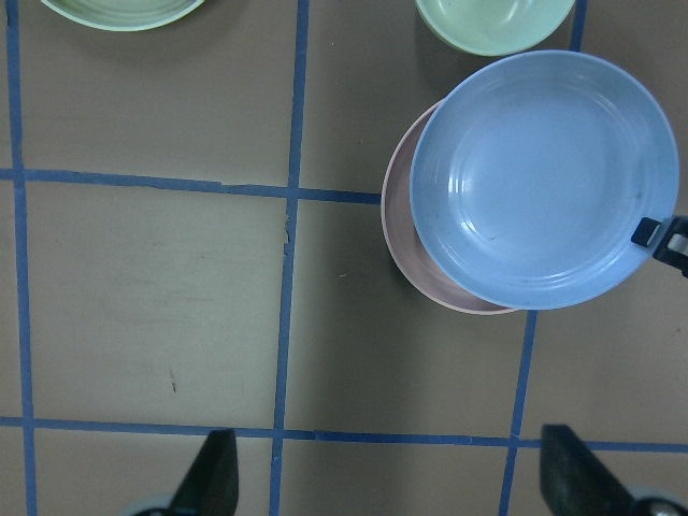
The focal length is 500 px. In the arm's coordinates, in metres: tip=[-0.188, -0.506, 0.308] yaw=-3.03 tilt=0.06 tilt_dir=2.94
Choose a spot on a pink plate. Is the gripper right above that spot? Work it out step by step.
Pink plate: pixel (416, 266)
Spot straight below the gripper: (341, 276)
Offset right in the image ≈ 0.069 m
Offset up in the image ≈ 0.010 m
Image right, in the arm's axes = (cos(yaw), sin(yaw)) = (cos(-3.03), sin(-3.03)) = (-0.994, -0.111)
Image up, in the arm's axes = (-sin(yaw), cos(yaw)) = (0.111, -0.994)
Move = offset right × image right + offset up × image up = 0.069 × (-0.994, -0.111) + 0.010 × (0.111, -0.994) = (-0.067, -0.018) m
Target = tip + move = (-0.188, -0.506) + (-0.067, -0.018) = (-0.255, -0.524) m
Length of the move = √((-0.067)² + (-0.018)²) = 0.069 m
Lined up (within 0.02 m)? 0.069 ≥ 0.02, so no
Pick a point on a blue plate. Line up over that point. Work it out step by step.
Blue plate: pixel (543, 160)
Spot straight below the gripper: (341, 276)
Offset right in the image ≈ 0.156 m
Offset up in the image ≈ 0.101 m
Image right, in the arm's axes = (cos(yaw), sin(yaw)) = (cos(-3.03), sin(-3.03)) = (-0.994, -0.111)
Image up, in the arm's axes = (-sin(yaw), cos(yaw)) = (0.111, -0.994)
Move = offset right × image right + offset up × image up = 0.156 × (-0.994, -0.111) + 0.101 × (0.111, -0.994) = (-0.144, -0.118) m
Target = tip + move = (-0.188, -0.506) + (-0.144, -0.118) = (-0.332, -0.624) m
Length of the move = √((-0.144)² + (-0.118)²) = 0.186 m
Lined up to begin with (within 0.02 m)? 0.186 ≥ 0.02, so no
